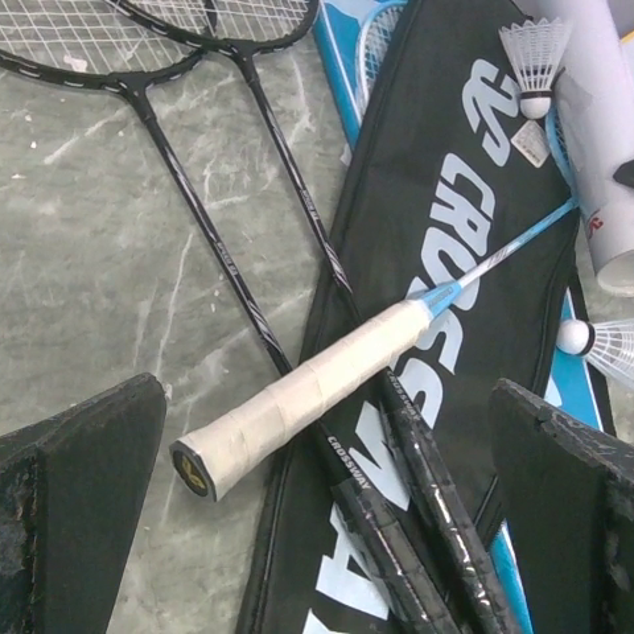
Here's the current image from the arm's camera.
Q: A horizontal line sweeps up the photo from the bottom edge. Which of the shuttlecock located at (621, 346) or the white cardboard tube located at (633, 225) does it touch first?
A: The shuttlecock
Q: Printing this photo line by line beginning at the top, would the shuttlecock located at (621, 346) start printing later than the white cardboard tube located at (633, 225)?
A: Yes
Q: Turned upside down by a half turn, would the image show the white cardboard tube located at (633, 225) in its right half?
A: No
